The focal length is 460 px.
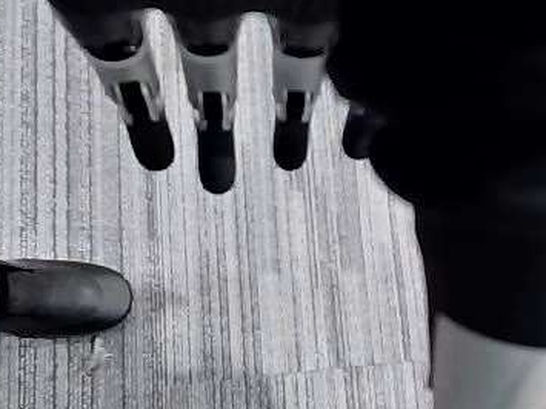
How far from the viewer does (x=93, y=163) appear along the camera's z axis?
474 mm

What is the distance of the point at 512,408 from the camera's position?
2.89 inches

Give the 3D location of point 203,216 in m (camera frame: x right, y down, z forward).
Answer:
(-0.075, 0.013, 0.505)

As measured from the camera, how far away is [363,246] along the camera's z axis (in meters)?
0.57

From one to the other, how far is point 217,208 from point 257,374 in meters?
0.18

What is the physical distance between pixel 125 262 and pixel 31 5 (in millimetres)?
278

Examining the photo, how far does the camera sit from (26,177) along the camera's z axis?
0.45 meters

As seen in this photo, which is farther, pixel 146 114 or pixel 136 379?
pixel 136 379

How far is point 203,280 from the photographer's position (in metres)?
0.49

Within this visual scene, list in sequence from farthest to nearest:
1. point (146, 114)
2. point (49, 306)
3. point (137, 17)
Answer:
point (49, 306) → point (146, 114) → point (137, 17)

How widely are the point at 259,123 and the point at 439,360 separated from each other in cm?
50.0

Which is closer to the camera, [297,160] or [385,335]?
[297,160]

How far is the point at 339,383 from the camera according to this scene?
51.0cm

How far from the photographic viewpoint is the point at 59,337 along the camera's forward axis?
41.0 cm

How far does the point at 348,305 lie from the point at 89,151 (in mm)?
330

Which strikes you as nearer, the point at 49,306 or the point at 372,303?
the point at 49,306

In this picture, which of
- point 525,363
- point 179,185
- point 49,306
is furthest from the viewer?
point 179,185

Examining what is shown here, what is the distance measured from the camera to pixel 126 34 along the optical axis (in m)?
0.11

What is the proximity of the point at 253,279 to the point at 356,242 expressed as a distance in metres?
0.14

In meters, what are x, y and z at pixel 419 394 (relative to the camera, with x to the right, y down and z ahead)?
(0.178, 0.230, 0.543)

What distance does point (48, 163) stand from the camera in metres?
0.46

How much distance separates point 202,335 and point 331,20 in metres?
0.44

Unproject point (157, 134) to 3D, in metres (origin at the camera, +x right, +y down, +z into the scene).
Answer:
(-0.040, -0.024, 0.165)
